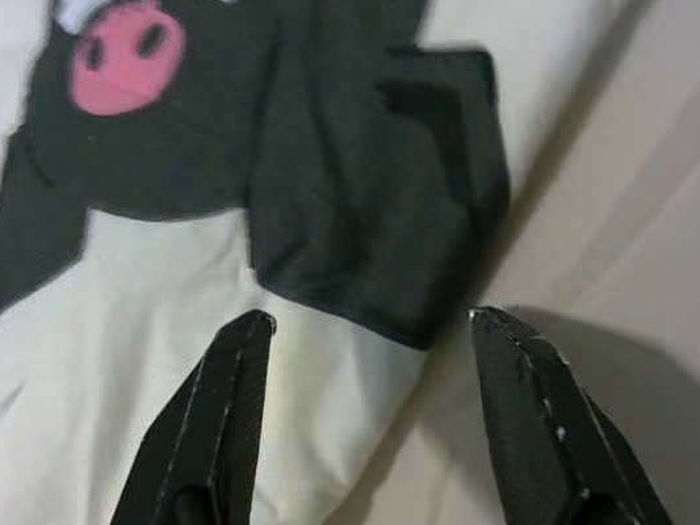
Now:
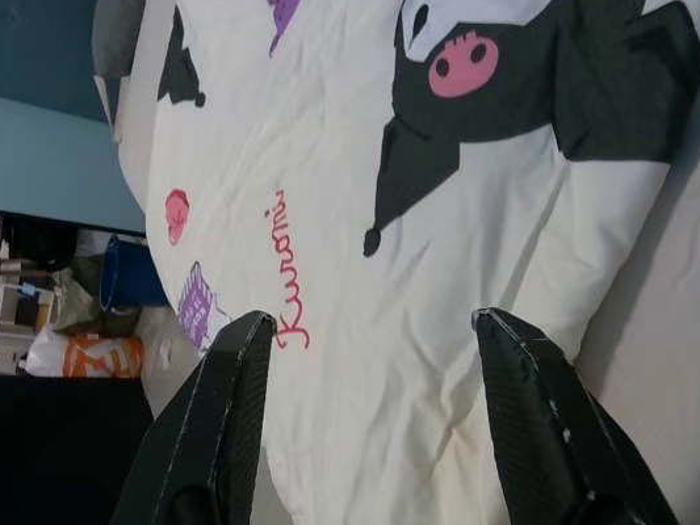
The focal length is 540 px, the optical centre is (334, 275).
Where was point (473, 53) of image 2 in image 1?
[144, 39]
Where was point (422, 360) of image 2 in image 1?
out of view
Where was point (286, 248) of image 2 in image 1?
out of view
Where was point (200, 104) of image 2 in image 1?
out of view
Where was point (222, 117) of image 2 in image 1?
out of view
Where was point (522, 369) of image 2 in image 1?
on the gripper
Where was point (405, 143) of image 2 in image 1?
[20, 183]
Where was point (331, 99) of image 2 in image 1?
out of view
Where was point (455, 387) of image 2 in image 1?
out of view
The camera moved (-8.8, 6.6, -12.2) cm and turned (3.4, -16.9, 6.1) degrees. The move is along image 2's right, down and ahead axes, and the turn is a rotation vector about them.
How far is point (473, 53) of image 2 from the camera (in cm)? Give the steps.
In image 1: (144, 39)
Lens distortion: small
Corrected for the turn = (144, 39) rotated by (-3.4, 16.9, -6.1) degrees = (293, 101)
Shift in x = 293 - 473 = -180 px
Pixels from centre = 293 - 334 = -41 px
Depth = (focal length * move right - pixels from centre * move ahead) / shift = (540 * (-8.8) - (-41) * (-12.2)) / (-180) = (-4752 - 500.2) / (-180) = -5252.2 / (-180) = 29.2 cm
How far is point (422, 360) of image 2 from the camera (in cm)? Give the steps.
In image 1: out of view, so can't triangulate
Depth by eye ~ 29.0 cm
